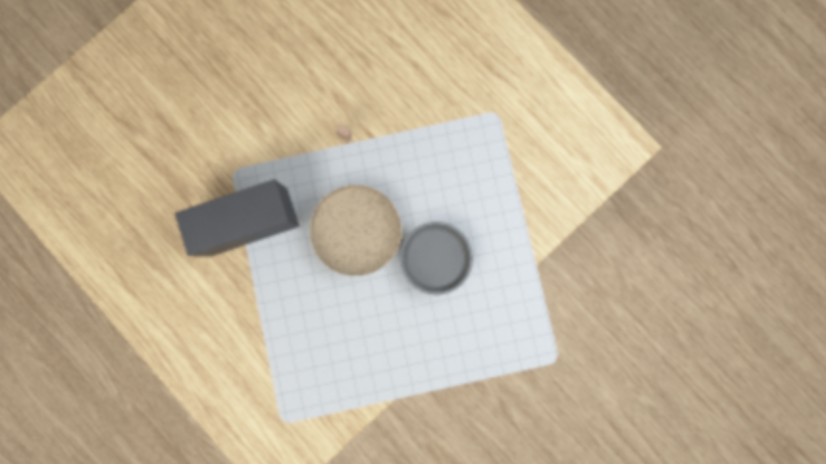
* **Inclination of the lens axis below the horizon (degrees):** 86
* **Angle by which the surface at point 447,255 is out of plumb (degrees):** 90
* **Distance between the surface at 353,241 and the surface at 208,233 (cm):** 22
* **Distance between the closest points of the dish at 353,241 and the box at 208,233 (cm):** 2
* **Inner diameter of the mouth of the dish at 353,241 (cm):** 14
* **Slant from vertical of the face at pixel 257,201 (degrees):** 90
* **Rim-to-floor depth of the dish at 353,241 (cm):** 2
